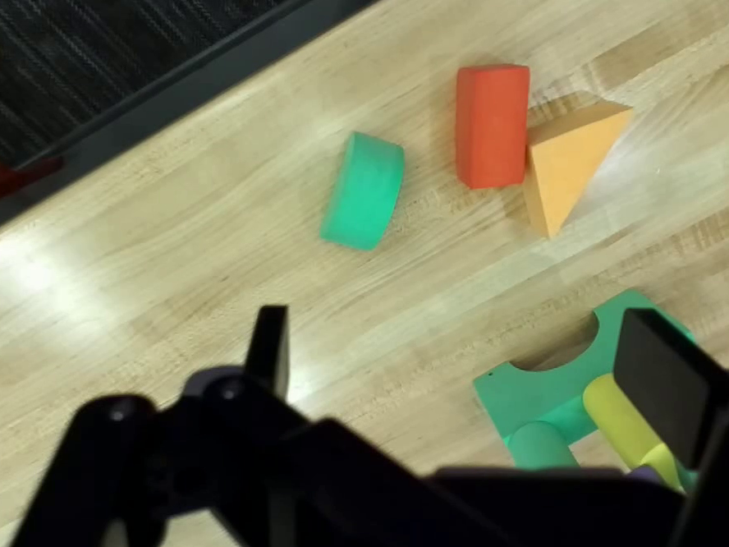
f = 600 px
Q: Would the orange triangle be left of centre in a horizontally flipped copy of this image?
A: Yes
Q: If the red block located at (492, 85) were pushed directly toward the centre of the photo, which way would it move in the image, left or right?
A: Left
Q: To retreat from the orange triangle, should a gripper at the image's centre head right or left in the picture?
A: Left
